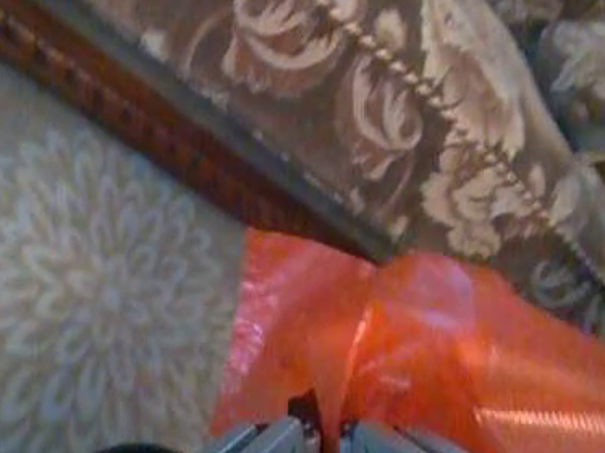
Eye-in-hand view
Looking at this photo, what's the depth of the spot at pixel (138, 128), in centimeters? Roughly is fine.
78 cm
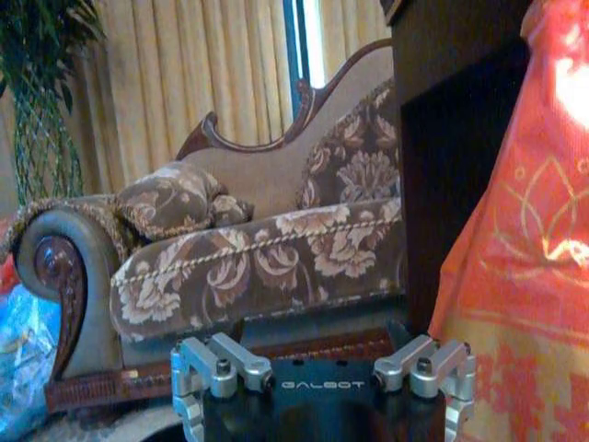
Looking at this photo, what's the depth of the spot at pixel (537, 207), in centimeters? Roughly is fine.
18 cm
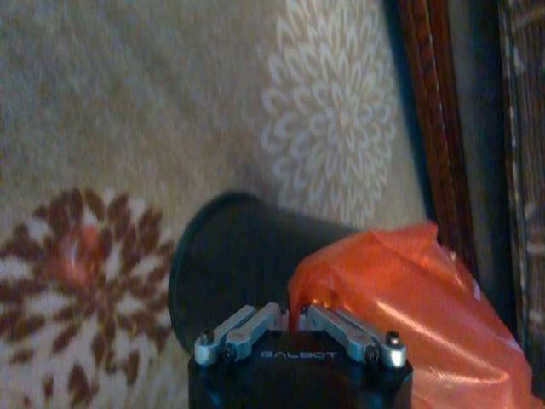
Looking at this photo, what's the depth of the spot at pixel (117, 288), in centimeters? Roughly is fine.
36 cm
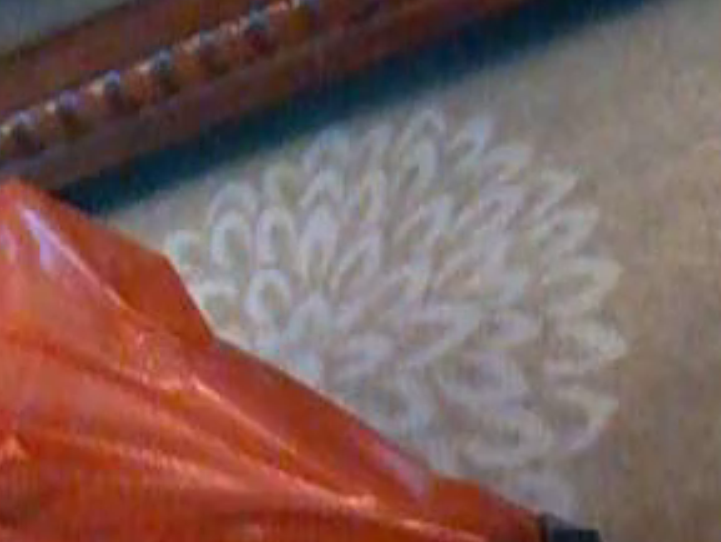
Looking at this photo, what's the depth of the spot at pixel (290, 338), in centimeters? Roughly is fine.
61 cm
